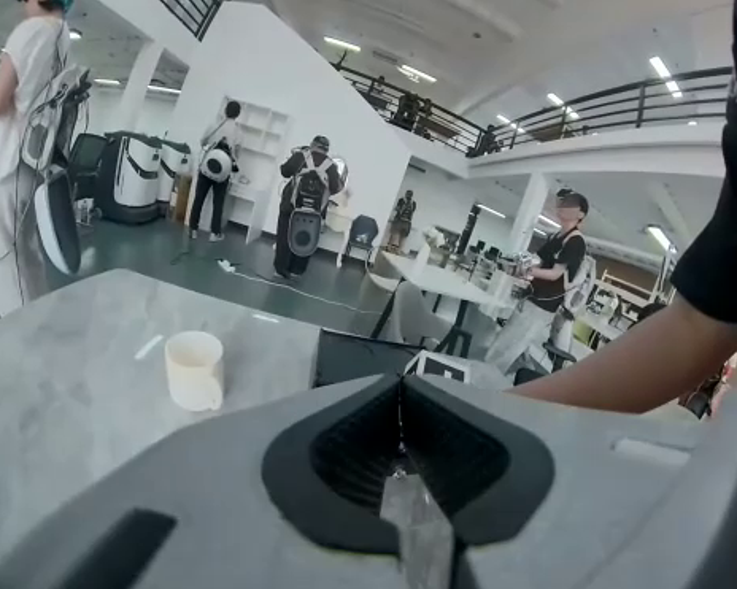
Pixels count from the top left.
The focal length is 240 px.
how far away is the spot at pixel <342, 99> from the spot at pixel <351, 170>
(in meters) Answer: 1.140 meters.
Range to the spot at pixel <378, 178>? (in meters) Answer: 3.495 meters.
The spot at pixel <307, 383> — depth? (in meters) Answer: 0.468 meters.
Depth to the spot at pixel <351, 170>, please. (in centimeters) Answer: 338.7 centimeters.
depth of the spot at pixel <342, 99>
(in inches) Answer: 114.9 inches.
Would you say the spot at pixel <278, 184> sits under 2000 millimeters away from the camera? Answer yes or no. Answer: No.
